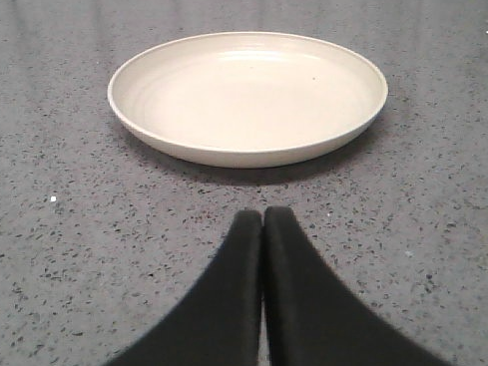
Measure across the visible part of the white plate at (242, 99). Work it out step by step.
Actual size ~ 18.2 cm
Edges: (109, 99), (385, 99)
Apparent size = 385 - 109 = 276 px
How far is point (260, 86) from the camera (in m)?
0.397
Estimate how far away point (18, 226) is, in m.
0.262
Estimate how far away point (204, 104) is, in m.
0.371
